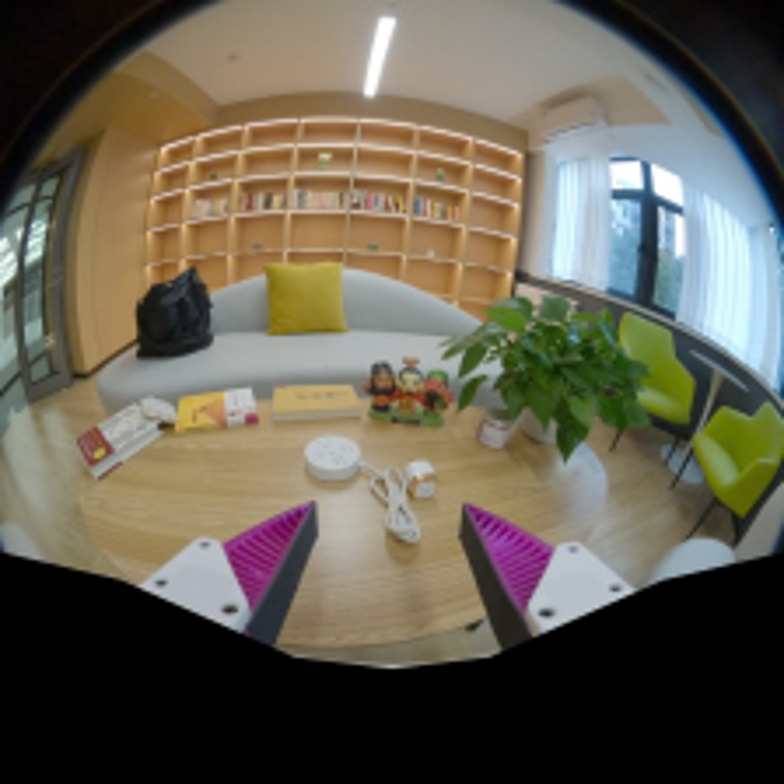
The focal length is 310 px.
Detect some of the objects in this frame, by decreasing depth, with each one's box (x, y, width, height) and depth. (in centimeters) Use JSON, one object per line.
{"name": "yellow pillow", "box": [266, 262, 80, 74], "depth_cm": 138.5}
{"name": "black bag", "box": [136, 270, 78, 87], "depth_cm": 94.2}
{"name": "yellow book", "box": [273, 385, 87, 35], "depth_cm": 68.5}
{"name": "colorful figurine", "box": [424, 371, 28, 42], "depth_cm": 67.4}
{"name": "colorful figurine", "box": [364, 360, 32, 53], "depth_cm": 67.2}
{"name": "colorful figurine", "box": [396, 357, 31, 56], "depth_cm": 67.2}
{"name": "white jar", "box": [476, 406, 38, 42], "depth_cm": 61.3}
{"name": "yellow book", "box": [175, 388, 84, 46], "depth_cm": 60.2}
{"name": "white round power strip", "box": [304, 438, 56, 42], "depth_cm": 51.5}
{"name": "green potted plant", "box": [441, 294, 210, 168], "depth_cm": 49.3}
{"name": "white power cable", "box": [360, 462, 60, 80], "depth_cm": 48.6}

